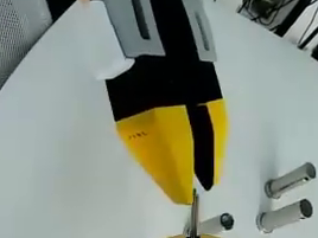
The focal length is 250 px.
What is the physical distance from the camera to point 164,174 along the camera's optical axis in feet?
0.34

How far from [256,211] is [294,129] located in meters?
0.16

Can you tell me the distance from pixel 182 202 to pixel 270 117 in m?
0.28

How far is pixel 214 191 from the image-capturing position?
0.25 meters

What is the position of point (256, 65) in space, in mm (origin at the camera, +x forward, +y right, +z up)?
(399, 165, 92)

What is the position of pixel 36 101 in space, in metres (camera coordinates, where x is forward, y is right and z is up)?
(0.240, -0.128, 0.019)

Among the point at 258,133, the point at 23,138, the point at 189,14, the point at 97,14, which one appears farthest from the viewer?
the point at 258,133

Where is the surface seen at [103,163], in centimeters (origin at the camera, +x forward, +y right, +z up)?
(22.9, -5.2, -4.1)

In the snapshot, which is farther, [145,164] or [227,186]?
[227,186]

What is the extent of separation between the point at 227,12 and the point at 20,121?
1.422 feet

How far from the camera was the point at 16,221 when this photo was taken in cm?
17.5

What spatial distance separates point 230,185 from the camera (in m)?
0.26

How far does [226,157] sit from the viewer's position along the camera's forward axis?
0.910 ft

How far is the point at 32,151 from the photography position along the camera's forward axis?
212 millimetres

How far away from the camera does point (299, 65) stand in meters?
0.46

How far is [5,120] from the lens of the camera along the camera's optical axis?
0.713ft

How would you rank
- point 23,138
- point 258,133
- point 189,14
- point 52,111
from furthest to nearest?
point 258,133 → point 52,111 → point 23,138 → point 189,14

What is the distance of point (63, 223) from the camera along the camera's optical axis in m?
0.19

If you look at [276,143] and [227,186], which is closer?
[227,186]

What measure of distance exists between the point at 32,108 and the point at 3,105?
3.4cm

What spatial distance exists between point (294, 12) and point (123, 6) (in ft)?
2.60

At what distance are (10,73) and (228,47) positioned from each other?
331mm

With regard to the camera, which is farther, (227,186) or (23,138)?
(227,186)
